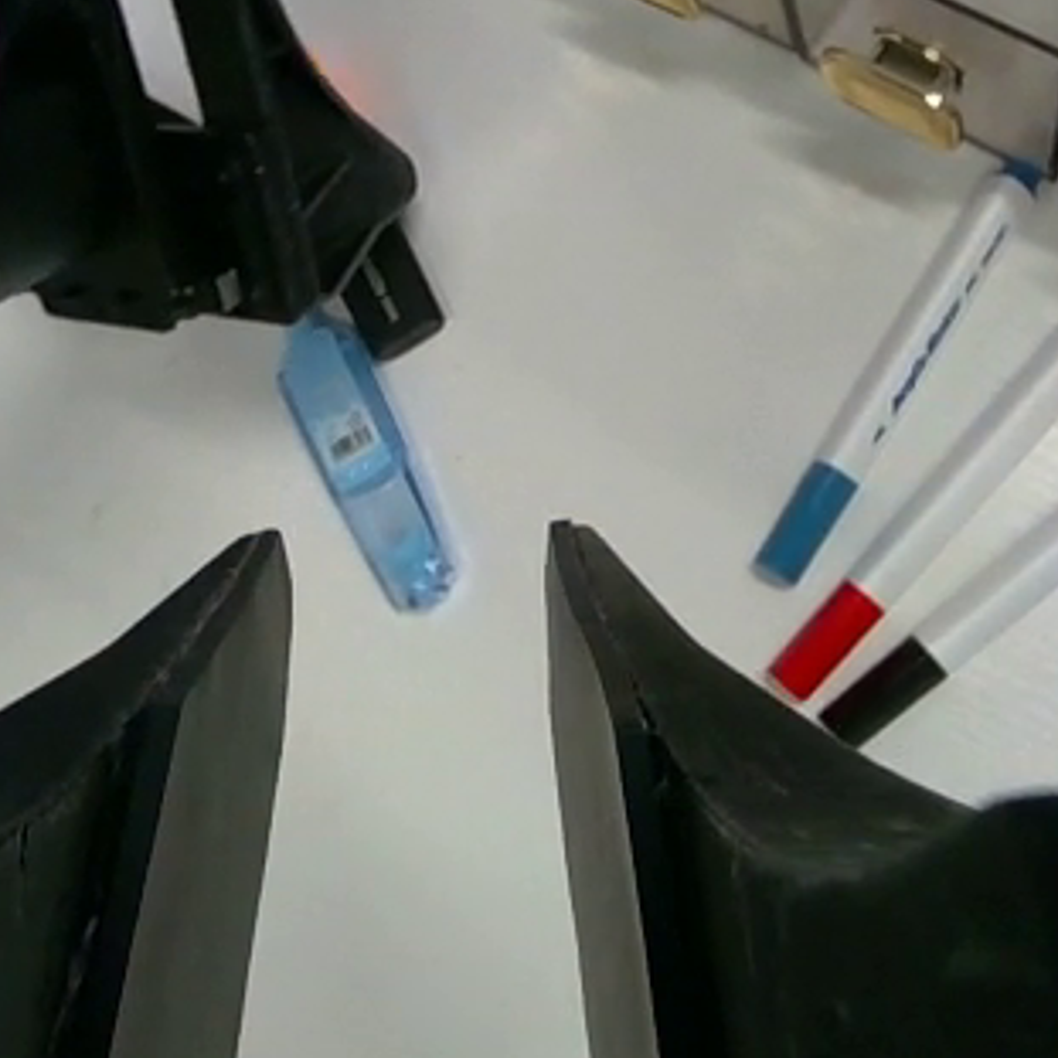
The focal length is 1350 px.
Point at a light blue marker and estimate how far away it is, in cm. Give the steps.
Pixel: (1005, 202)
Opposite edges: (770, 580), (1020, 167)
Size in the image = sqrt((1020 - 770)**2 + (580 - 167)**2) = 483 px
Real size ~ 12.2 cm
Depth = focal length * real size / size in the image = 1350 * 12.2 / 483 = 34.1 cm
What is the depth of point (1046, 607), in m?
0.314
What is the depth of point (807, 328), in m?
0.354
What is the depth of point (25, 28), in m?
0.292
